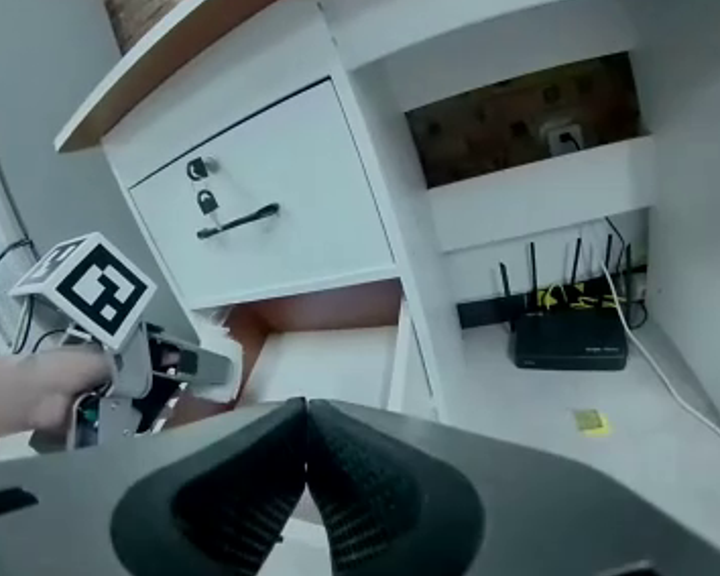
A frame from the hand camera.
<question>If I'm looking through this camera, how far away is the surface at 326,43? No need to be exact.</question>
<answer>Roughly 8 in from the viewpoint.</answer>
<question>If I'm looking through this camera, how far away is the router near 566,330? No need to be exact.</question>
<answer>Roughly 30 in from the viewpoint.</answer>
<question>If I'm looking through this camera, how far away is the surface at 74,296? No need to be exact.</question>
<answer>Roughly 5 in from the viewpoint.</answer>
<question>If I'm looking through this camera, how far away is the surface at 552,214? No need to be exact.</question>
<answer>Roughly 26 in from the viewpoint.</answer>
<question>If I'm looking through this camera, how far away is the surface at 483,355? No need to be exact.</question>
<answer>Roughly 33 in from the viewpoint.</answer>
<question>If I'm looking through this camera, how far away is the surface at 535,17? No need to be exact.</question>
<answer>Roughly 18 in from the viewpoint.</answer>
